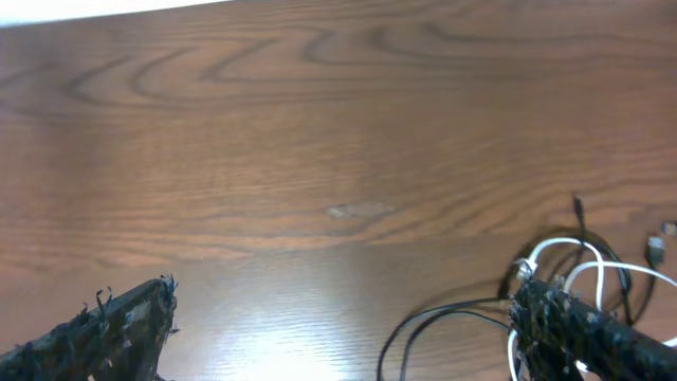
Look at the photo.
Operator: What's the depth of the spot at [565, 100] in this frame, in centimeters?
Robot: 43.7 centimeters
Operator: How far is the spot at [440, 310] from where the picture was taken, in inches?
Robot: 16.4 inches
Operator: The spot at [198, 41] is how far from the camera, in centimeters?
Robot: 47.1 centimeters
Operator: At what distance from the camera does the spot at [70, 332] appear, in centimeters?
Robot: 6.7 centimeters
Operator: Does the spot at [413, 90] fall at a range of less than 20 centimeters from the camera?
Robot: no
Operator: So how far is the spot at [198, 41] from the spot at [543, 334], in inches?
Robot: 20.3 inches
